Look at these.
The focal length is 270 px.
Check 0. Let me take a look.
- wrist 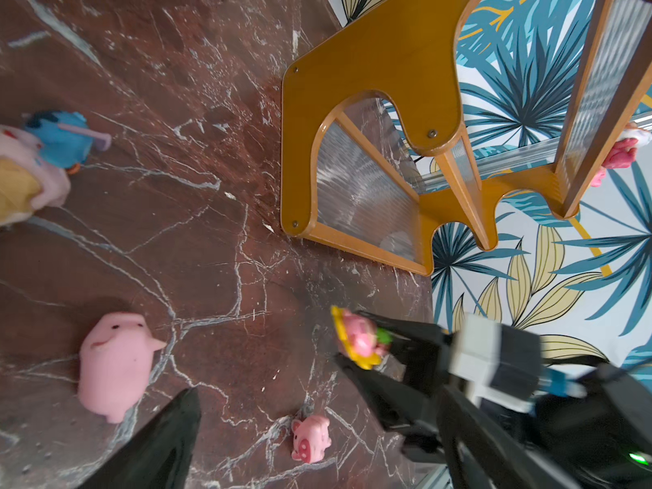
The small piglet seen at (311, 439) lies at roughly 24.3cm from the camera.
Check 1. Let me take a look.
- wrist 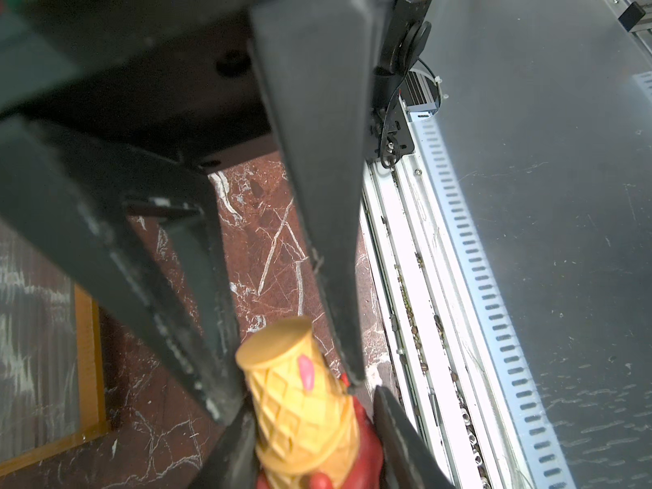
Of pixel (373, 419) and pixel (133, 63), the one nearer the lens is pixel (133, 63).
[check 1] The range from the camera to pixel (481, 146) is 40.5cm.
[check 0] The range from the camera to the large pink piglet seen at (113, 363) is 13.3cm.
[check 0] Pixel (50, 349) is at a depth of 13.2cm.
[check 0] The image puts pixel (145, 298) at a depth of 17.0cm.
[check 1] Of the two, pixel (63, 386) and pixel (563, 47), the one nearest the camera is pixel (63, 386).
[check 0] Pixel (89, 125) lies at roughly 15.6cm from the camera.
